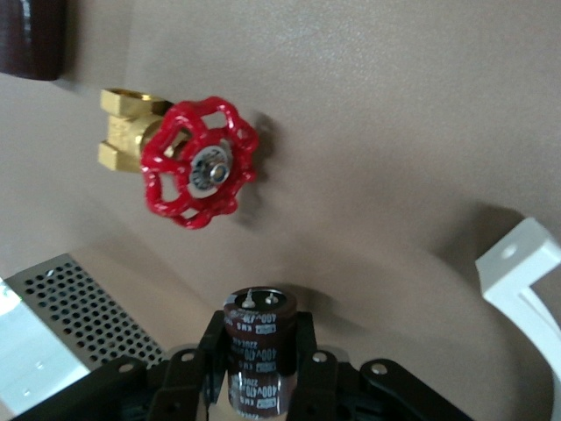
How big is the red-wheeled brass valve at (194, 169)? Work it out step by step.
True size ≈ 4.7 cm
Opposite edges: (166, 217), (233, 106)
Size in pixels = √((233 - 166)² + (217 - 106)²) = 130 px
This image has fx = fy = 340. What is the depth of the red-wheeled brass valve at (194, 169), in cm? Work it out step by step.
Depth = focal length · true size / size in pixels = 340 · 4.7 / 130 = 12.3 cm
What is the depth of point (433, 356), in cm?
14.7
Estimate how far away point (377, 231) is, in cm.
14.1
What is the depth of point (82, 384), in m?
0.101
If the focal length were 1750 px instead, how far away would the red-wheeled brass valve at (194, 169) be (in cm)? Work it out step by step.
Depth = focal length · true size / size in pixels = 1750 · 4.7 / 130 = 63.3 cm
